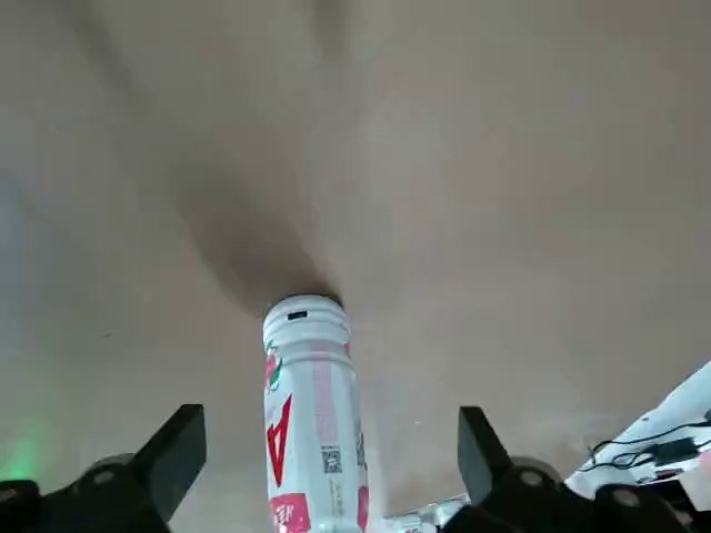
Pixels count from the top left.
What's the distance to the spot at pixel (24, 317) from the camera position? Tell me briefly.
About 29.6cm.

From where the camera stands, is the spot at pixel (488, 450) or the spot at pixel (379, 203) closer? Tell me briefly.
The spot at pixel (488, 450) is closer to the camera.

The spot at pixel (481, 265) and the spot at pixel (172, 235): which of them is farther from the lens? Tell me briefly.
Probably the spot at pixel (481, 265).

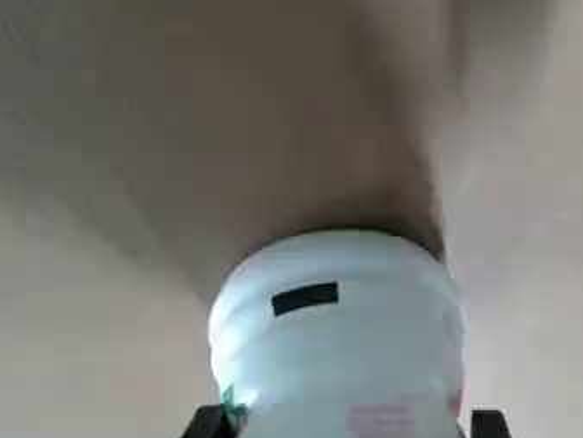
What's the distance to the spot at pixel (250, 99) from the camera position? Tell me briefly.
About 12.1cm.

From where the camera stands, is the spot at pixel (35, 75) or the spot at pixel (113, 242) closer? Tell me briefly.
The spot at pixel (35, 75) is closer to the camera.

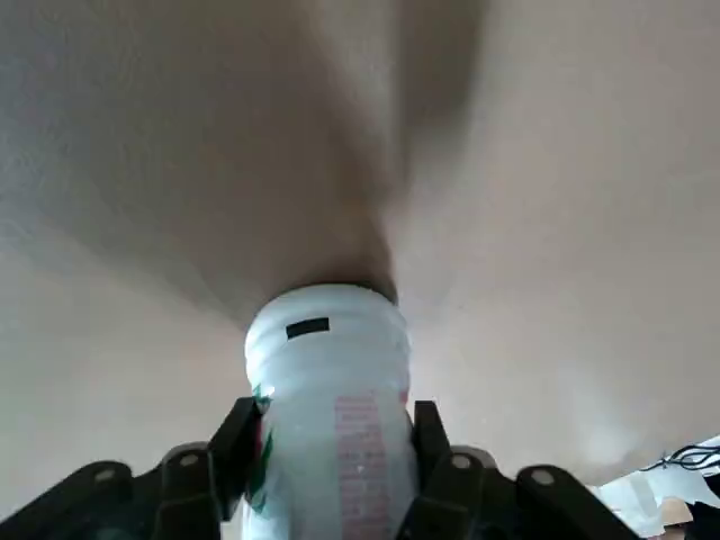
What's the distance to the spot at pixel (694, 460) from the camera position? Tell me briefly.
About 78.1cm.

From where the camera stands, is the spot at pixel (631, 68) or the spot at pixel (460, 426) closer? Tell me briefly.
The spot at pixel (631, 68) is closer to the camera.

